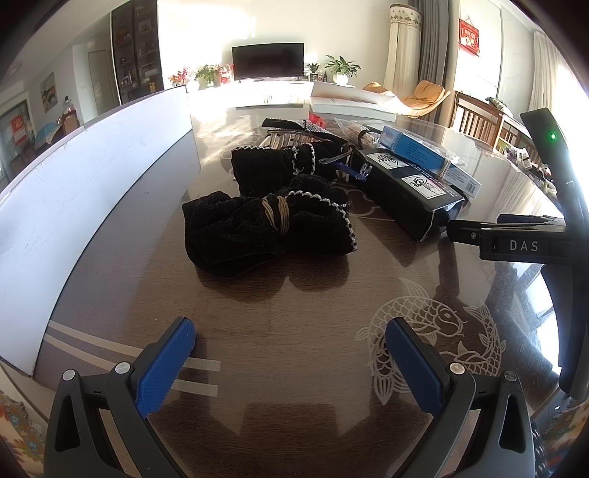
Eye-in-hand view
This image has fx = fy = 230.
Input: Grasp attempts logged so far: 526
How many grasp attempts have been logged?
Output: 526 grasp attempts have been logged so far.
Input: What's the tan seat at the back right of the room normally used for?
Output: It's for sitting on.
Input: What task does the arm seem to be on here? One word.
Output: Tidying
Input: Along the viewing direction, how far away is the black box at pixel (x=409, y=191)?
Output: 15.1 centimetres
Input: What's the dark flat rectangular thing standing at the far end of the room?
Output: It's a flat-screen TV.
